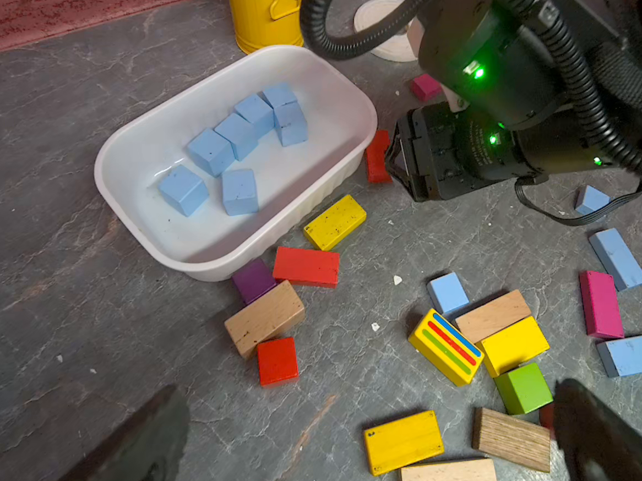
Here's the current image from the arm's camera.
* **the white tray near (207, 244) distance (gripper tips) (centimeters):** 30.7
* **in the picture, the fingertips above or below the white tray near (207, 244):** below
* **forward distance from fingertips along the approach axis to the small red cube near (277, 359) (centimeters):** 14.4
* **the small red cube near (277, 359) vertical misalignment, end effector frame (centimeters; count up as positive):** -15.8
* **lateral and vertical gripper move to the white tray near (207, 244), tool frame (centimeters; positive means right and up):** (-15.7, -11.8)
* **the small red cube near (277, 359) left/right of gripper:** left
